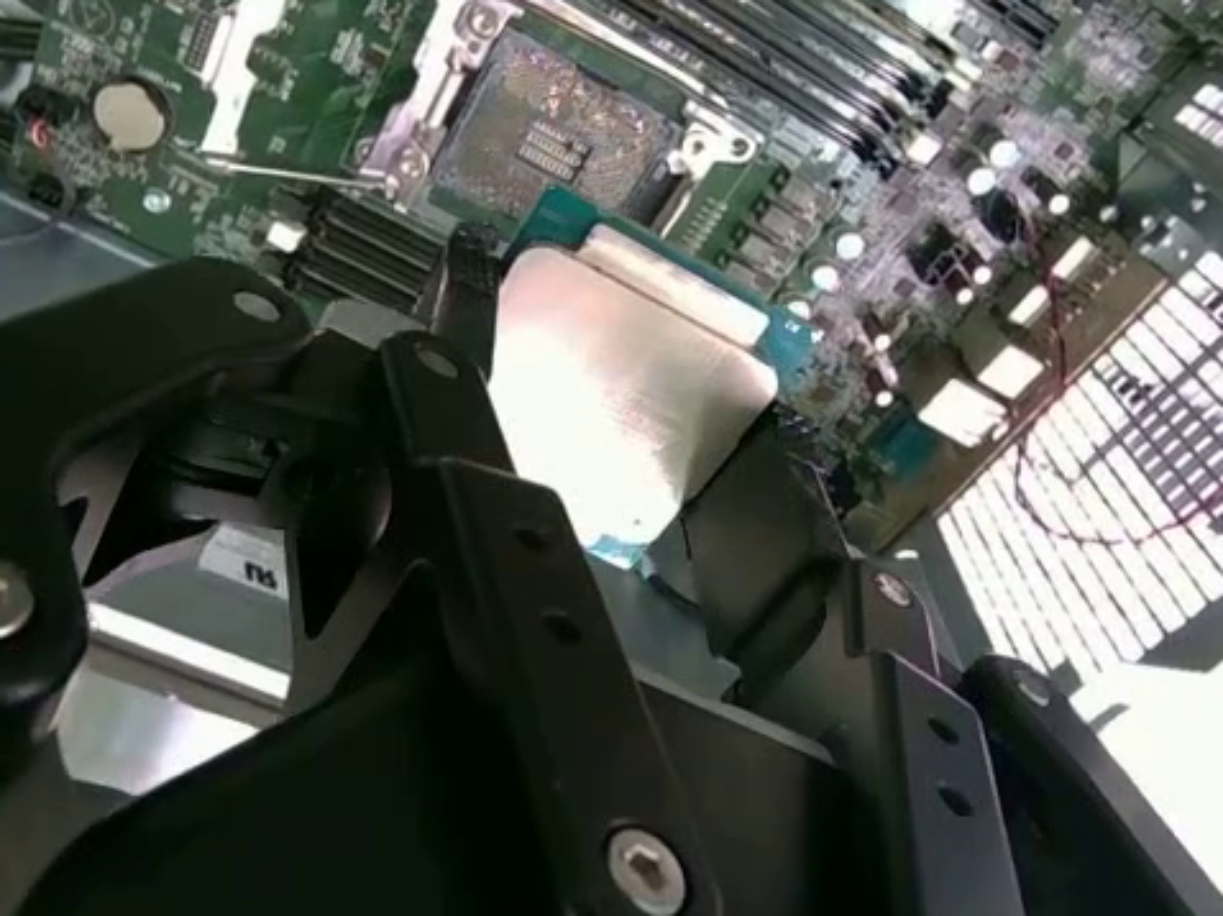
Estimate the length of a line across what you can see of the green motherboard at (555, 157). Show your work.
Real span ≈ 32.9 cm
Opposite edges: (16, 157), (1116, 157)
Apparent span = 1116 - 16 = 1100 px
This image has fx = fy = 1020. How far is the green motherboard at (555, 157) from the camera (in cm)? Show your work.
Distance from the camera = focal length · real span / apparent span = 1020 · 32.9 / 1100 = 30.5 cm
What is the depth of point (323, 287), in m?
0.325
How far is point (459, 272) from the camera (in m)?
0.135
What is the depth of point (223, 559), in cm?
24.7
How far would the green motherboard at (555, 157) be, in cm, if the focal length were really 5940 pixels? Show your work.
Distance from the camera = focal length · real span / apparent span = 5940 · 32.9 / 1100 = 177.7 cm
